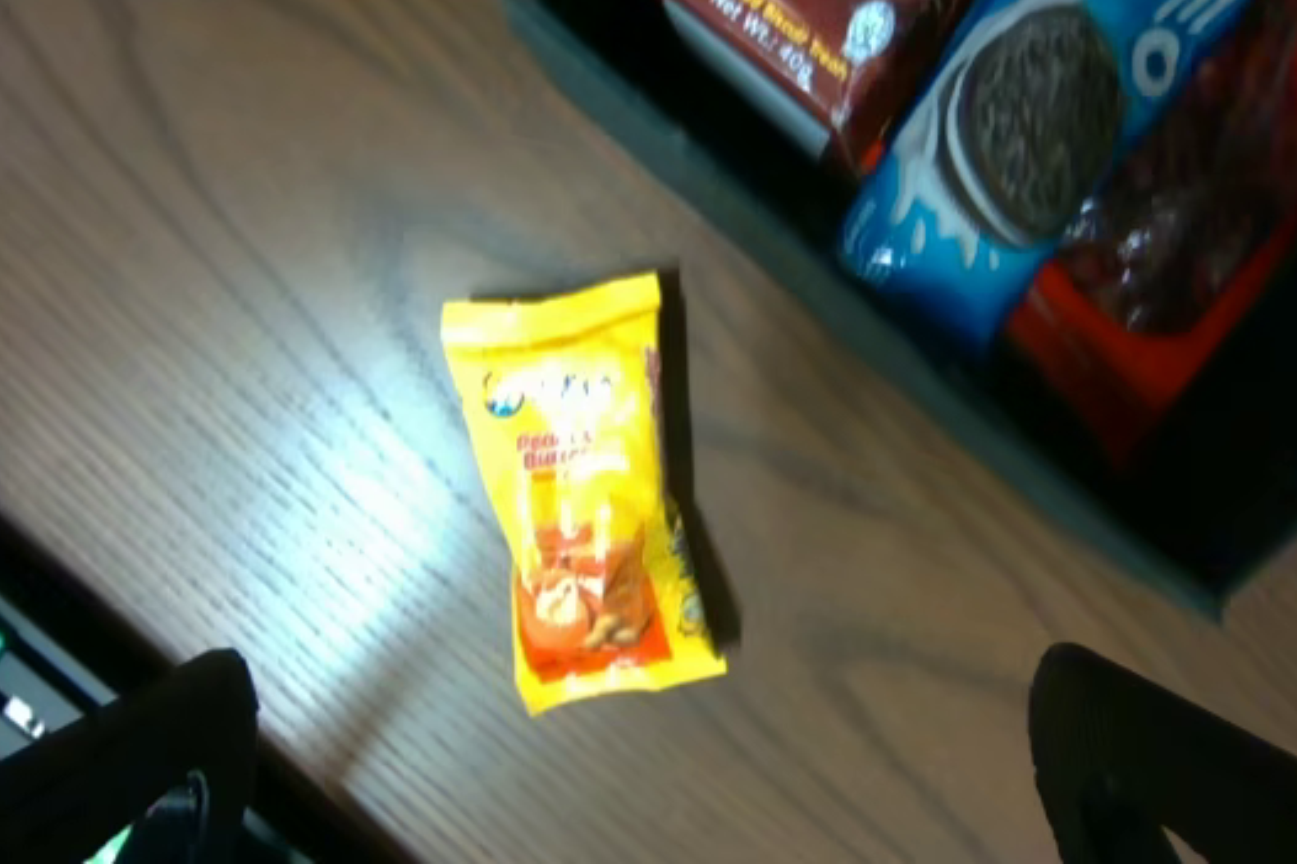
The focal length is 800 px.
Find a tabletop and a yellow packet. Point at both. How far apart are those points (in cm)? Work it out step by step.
Tabletop: at (222, 272), depth ~ 25.0 cm
Yellow packet: at (586, 493), depth ~ 22.9 cm
Offset in the image plane ~ 13.4 cm
Depth offset = 25.0 - 22.9 = 2.1 cm
Total distance = sqrt(offset in the image plane**2 + depth offset**2) = sqrt(13.4**2 + 2.1**2) = 13.6 cm
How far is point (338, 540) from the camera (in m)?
0.260
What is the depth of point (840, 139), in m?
0.188
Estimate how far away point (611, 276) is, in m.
0.242
